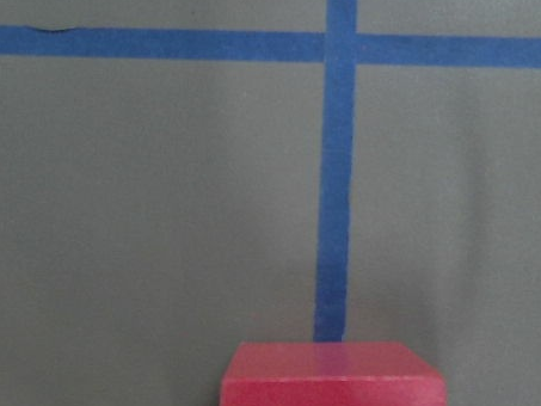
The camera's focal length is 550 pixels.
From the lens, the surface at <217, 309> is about 178 mm away.
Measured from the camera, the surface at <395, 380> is 127 mm away.
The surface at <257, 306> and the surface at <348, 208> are 42 mm apart.
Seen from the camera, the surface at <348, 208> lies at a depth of 176 mm.
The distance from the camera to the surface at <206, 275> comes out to 178 mm.
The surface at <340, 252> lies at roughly 176 mm from the camera.
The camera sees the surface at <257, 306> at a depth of 177 mm.
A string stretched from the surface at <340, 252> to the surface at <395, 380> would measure 55 mm.
